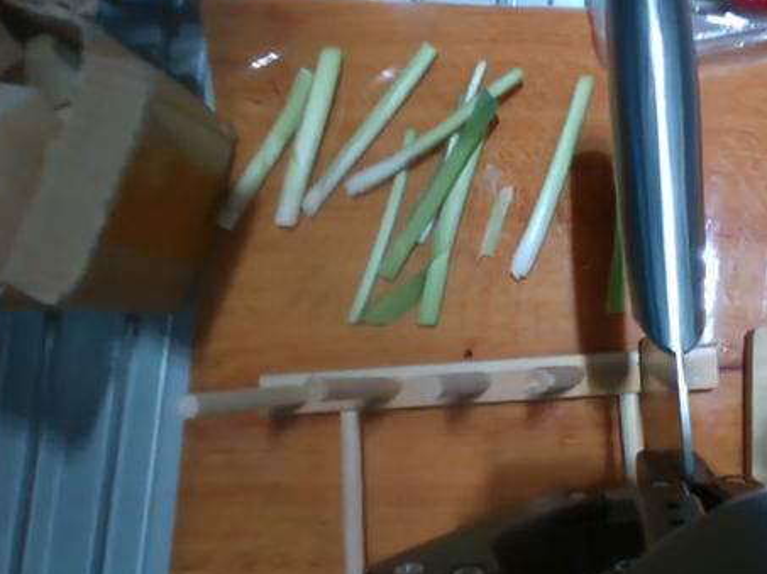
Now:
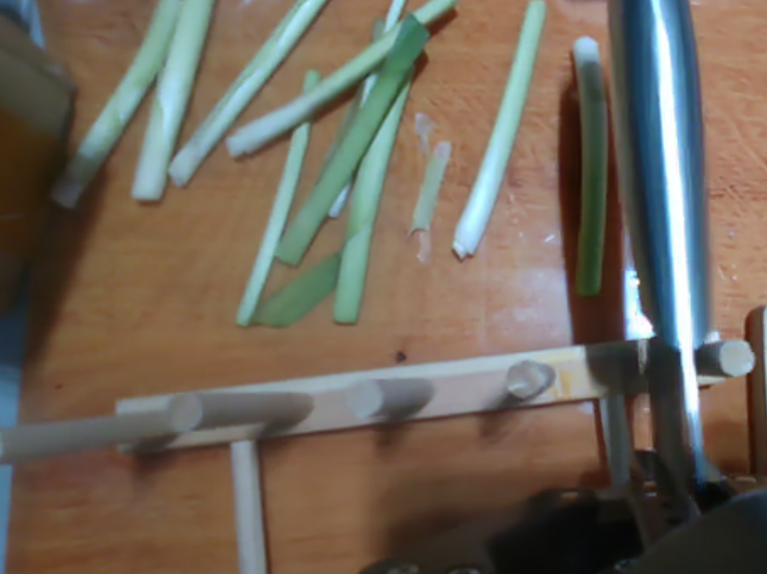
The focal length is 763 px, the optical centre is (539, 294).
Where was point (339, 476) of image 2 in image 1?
[418, 443]
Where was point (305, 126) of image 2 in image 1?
[404, 173]
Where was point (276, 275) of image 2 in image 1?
[378, 286]
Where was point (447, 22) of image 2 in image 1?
[515, 93]
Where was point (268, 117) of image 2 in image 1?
[376, 165]
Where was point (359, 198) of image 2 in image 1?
[441, 230]
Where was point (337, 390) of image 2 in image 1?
[419, 377]
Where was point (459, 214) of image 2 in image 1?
[517, 244]
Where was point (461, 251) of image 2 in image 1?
[516, 273]
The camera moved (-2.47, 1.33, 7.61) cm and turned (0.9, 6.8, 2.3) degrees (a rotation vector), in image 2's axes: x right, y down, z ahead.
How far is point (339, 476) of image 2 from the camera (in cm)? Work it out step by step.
In image 1: (418, 443)
Lens distortion: small
With the camera's turn undone = (418, 443) rotated by (-0.9, -6.8, -2.3) degrees = (329, 466)
Parallax in x = 329 − 339 = -10 px
Pixels from centre = 329 − 539 = -210 px
Depth = (focal length × move right − pixels from centre × move ahead) ÷ parallax = (763 × (-2.47) − (-210) × 7.61) ÷ (-10) = (-1884.61 − (-1598.1)) ÷ (-10) = -286.51 ÷ (-10) = 28.7 cm
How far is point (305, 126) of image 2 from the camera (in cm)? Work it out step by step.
In image 1: (404, 173)
Lens distortion: small
With the camera's turn undone = (404, 173) rotated by (-0.9, -6.8, -2.3) degrees = (304, 189)
Parallax in y = 189 − 126 = 63 px
Pixels from centre = 189 − 294 = -105 px
Depth = (focal length × move down − pixels from centre × move ahead) ÷ parallax = (763 × 1.33 − (-105) × 7.61) ÷ 63 = (1014.79 − (-799.05)) ÷ 63 = 1813.84 ÷ 63 = 28.8 cm
